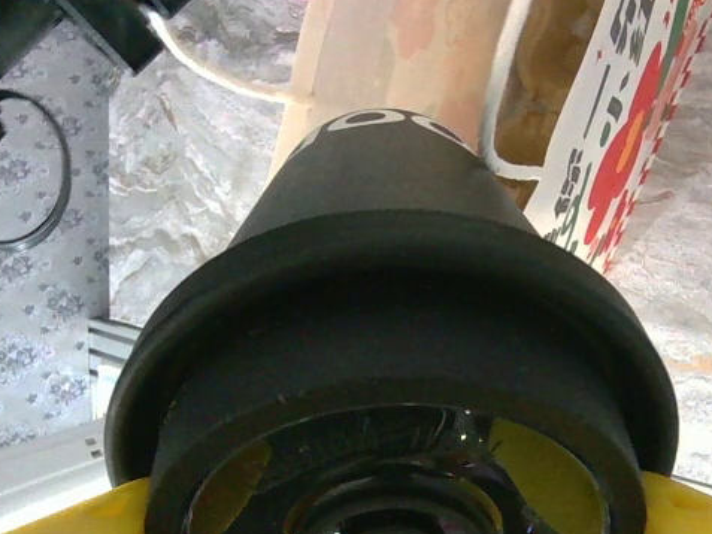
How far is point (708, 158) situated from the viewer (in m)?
0.38

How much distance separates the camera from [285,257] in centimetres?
7.1

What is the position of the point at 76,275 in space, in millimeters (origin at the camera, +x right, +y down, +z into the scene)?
(-370, 12, 792)

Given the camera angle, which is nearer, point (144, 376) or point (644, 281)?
point (144, 376)

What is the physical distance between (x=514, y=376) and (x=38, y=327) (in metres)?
0.81

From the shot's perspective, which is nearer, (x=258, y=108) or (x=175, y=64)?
(x=258, y=108)

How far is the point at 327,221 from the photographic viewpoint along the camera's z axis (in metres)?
0.07

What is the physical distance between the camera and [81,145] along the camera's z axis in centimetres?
77.9

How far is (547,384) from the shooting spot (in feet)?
0.21

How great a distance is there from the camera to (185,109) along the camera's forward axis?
2.194ft

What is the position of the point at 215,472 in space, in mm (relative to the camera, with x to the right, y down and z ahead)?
(-17, 26, 72)

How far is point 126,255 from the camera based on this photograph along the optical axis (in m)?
0.75

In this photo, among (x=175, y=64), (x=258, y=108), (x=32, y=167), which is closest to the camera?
(x=258, y=108)

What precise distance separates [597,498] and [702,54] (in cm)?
40.4

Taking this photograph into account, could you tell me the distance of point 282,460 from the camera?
0.240 ft

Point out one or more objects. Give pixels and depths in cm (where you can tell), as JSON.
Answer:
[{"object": "bag", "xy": [638, 84]}, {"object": "black lid", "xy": [391, 427], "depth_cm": 7.0}]

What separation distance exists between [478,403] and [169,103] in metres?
0.69

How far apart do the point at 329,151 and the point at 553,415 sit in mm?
77
